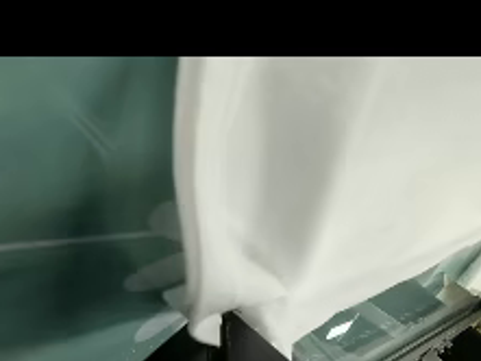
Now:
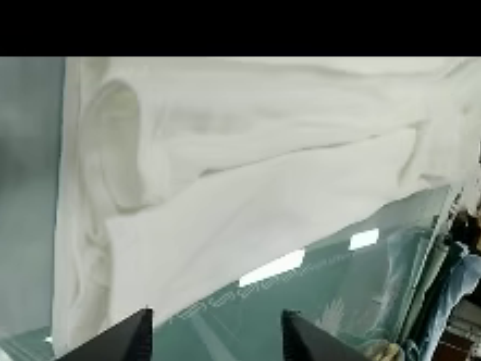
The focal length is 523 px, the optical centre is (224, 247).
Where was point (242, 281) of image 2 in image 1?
out of view
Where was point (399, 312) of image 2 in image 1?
out of view
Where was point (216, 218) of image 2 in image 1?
out of view
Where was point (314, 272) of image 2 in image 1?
out of view
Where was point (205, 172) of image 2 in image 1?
out of view
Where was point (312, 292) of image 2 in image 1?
out of view
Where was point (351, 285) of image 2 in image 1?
out of view
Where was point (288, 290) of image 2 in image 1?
out of view
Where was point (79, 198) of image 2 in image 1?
out of view
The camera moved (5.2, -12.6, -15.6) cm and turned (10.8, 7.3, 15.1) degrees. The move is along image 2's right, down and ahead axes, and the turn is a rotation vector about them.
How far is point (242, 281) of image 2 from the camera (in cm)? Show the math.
Match in image 1: out of view, so can't triangulate
Depth ≈ 36.7 cm
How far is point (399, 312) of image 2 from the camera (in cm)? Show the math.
Match in image 1: out of view, so can't triangulate
Depth ≈ 94.5 cm
